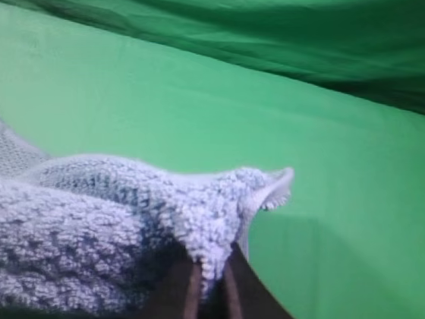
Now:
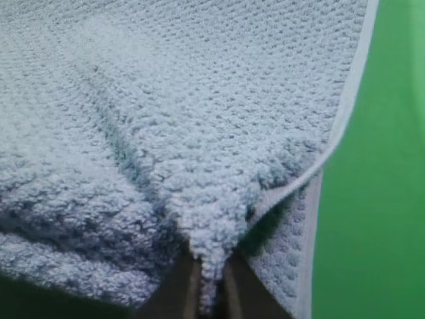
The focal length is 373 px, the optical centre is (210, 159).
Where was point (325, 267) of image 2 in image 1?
out of view
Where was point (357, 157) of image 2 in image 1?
out of view
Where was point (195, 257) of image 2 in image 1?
on the gripper
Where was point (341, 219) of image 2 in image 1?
out of view
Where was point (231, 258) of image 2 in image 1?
on the gripper
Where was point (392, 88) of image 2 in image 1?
out of view
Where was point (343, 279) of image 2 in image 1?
out of view
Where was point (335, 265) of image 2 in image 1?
out of view
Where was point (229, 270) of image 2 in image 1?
on the gripper
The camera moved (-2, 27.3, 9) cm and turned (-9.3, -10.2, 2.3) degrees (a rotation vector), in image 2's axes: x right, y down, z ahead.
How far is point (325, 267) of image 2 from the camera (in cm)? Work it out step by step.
Same point in image 1: out of view, so can't triangulate
Depth ~ 26.1 cm
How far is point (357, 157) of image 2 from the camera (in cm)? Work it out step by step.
Same point in image 1: out of view, so can't triangulate
Depth ~ 27.3 cm
